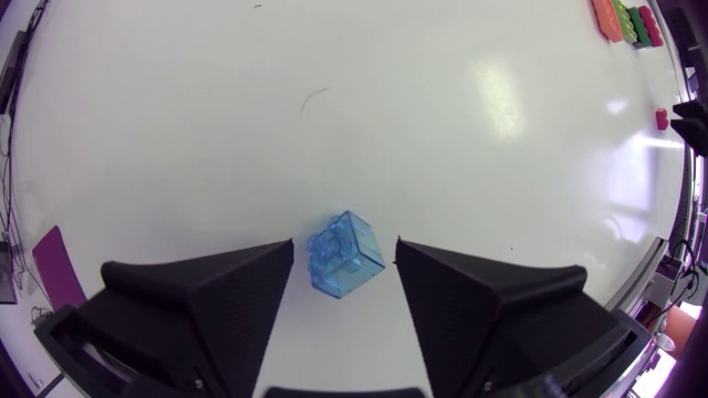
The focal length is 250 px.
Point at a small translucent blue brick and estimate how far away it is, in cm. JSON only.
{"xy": [345, 257], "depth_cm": 12.1}
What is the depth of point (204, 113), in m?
0.137
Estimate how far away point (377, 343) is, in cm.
15.2
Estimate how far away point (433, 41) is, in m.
0.132
